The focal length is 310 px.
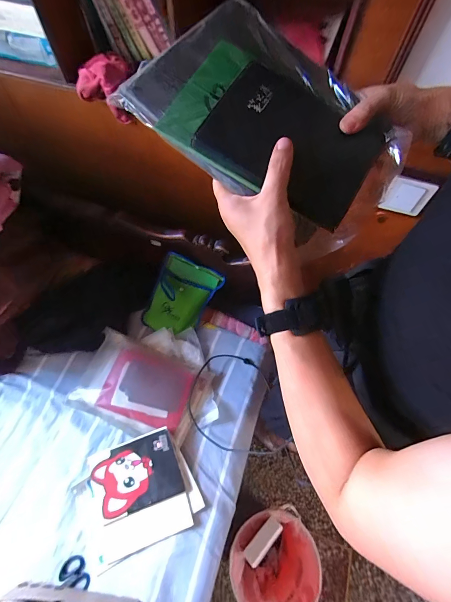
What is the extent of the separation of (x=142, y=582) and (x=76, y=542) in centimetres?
16.8

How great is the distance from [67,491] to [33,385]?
0.280 m

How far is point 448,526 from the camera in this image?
0.165m

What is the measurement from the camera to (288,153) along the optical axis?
0.296 m

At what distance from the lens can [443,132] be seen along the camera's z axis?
34.6 cm

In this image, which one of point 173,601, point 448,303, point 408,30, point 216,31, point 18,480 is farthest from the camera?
point 18,480

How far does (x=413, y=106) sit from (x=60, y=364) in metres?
0.959

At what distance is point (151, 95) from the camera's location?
32.9 cm

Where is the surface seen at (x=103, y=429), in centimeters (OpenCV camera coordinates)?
(-31.2, 32.4, 82.1)

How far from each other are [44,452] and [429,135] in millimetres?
996

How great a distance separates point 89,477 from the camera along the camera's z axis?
2.495 ft

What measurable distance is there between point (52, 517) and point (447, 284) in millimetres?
911

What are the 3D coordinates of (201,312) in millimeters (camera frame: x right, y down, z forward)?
(-69, 28, 895)

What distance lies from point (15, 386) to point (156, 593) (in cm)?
58.8

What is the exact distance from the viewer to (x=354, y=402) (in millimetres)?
287

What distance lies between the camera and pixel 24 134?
1052 millimetres

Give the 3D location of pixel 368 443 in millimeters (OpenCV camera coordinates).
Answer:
(122, 119, 273)

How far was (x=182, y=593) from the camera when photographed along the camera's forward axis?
2.303ft

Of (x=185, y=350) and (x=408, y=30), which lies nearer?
(x=408, y=30)

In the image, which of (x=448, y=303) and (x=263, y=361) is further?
(x=263, y=361)

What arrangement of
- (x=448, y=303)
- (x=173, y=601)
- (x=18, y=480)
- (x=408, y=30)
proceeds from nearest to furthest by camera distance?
(x=448, y=303) → (x=408, y=30) → (x=173, y=601) → (x=18, y=480)

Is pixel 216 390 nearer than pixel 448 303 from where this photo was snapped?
No

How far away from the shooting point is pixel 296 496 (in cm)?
124.5
